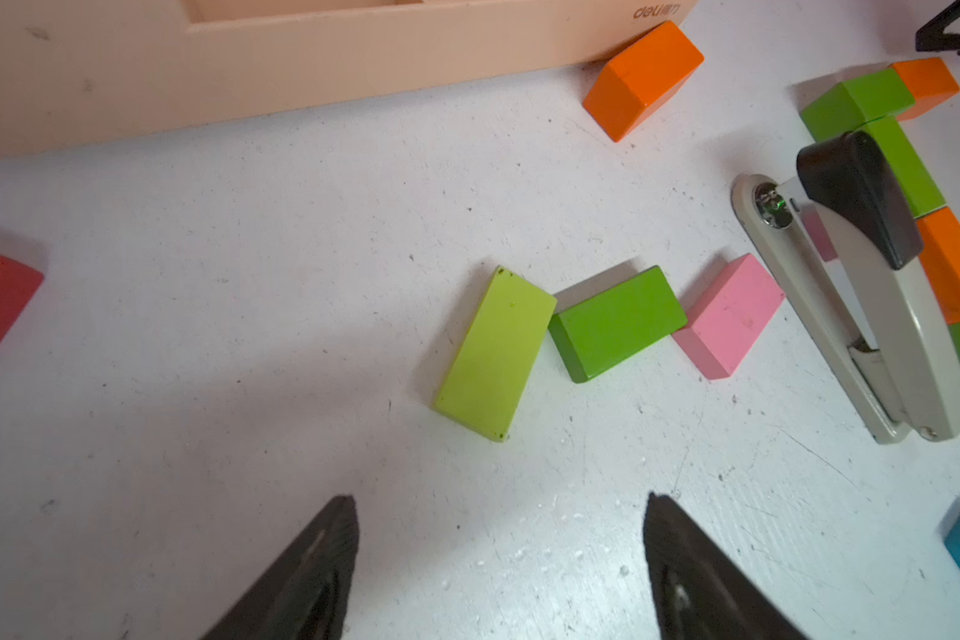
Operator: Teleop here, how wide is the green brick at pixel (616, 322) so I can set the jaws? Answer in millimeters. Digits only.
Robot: 28
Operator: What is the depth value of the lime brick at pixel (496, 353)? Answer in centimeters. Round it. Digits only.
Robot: 16
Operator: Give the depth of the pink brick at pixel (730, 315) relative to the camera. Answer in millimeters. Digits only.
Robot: 195
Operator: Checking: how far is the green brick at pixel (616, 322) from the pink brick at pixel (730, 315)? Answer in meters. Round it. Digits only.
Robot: 0.06
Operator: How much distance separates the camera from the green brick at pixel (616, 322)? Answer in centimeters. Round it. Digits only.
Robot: 18
